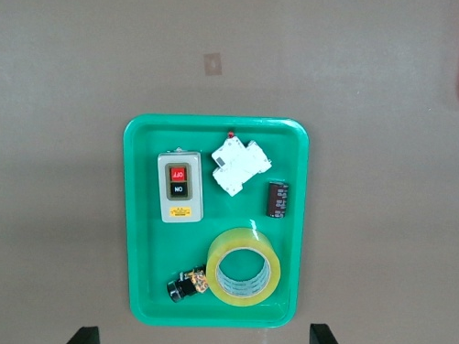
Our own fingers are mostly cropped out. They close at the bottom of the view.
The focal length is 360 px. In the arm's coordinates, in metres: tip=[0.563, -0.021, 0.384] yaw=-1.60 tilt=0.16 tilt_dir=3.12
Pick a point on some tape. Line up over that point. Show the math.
Tape: at (249, 292)
Spot straight below the gripper: (221, 180)
Error right in the image ≈ 0.039 m
Error up in the image ≈ -0.175 m
Image right, in the arm's axes = (cos(yaw), sin(yaw)) = (cos(-1.60), sin(-1.60)) = (-0.029, -1.000)
Image up, in the arm's axes = (-sin(yaw), cos(yaw)) = (1.000, -0.029)
Move = error right × image right + error up × image up = 0.039 × (-0.029, -1.000) + (-0.175) × (1.000, -0.029) = (-0.176, -0.034) m
New position = tip + move = (0.563, -0.021) + (-0.176, -0.034) = (0.387, -0.055) m
Length of the move = √((-0.176)² + (-0.034)²) = 0.179 m
Lined up before the move (within 0.02 m)? 0.179 ≥ 0.02, so no
